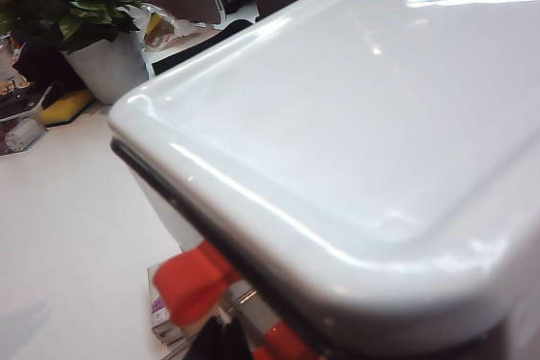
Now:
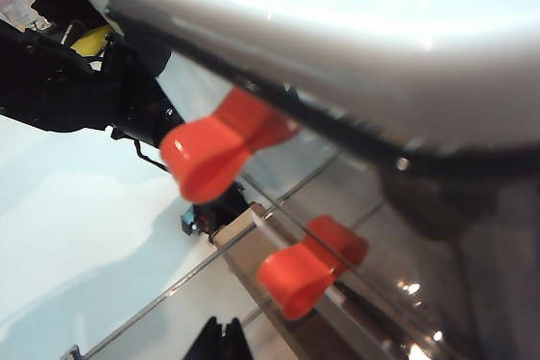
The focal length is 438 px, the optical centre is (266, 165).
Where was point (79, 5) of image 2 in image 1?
[61, 66]
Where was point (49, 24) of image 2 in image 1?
[28, 83]
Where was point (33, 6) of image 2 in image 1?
[14, 66]
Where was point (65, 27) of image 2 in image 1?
[43, 88]
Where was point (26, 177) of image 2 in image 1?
out of view
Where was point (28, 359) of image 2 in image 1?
out of view
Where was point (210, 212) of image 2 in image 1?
hidden
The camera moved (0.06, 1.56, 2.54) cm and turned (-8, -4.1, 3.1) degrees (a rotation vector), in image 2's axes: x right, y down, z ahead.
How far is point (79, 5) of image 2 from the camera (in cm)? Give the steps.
In image 1: (61, 66)
Lens distortion: small
With the camera's turn undone = (61, 66) rotated by (8, 4.1, -3.1) degrees = (84, 14)
Shift in y = 14 - 5 = 9 px, too small to triangulate
Estimated depth ~ 96.8 cm
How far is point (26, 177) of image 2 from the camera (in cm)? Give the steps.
In image 1: out of view, so can't triangulate
Estimated depth ~ 63.5 cm
